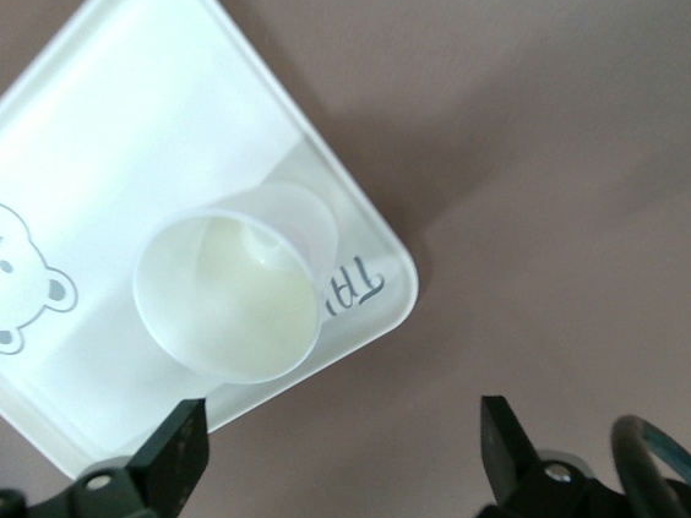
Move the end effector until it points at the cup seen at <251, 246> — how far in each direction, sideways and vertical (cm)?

5.7 cm left and 4.0 cm up.

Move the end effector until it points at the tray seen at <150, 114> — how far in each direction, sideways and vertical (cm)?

10.5 cm left and 11.1 cm up.

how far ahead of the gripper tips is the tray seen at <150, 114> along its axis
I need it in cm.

Around 9.5 cm.

